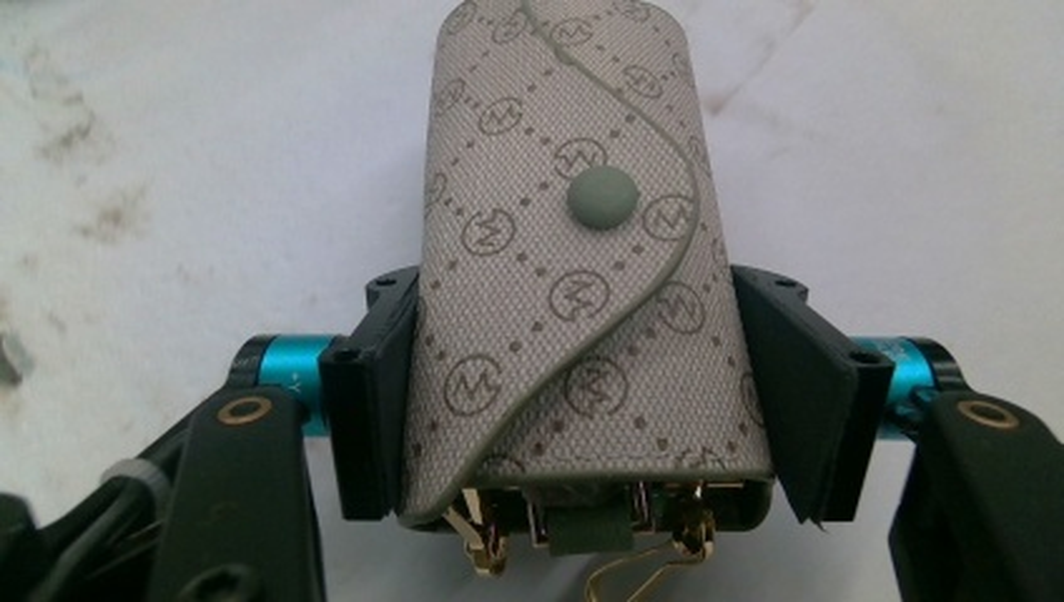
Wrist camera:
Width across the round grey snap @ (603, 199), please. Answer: 0.4 inches
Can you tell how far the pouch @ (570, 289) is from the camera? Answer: 3.0 inches
